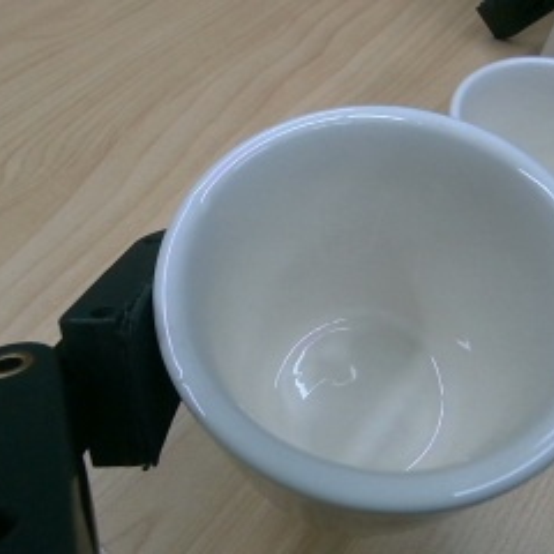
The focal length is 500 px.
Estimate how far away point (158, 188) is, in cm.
21.5
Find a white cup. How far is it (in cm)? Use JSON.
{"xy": [386, 305], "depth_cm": 12.4}
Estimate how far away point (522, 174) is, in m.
0.091
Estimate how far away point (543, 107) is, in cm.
16.3
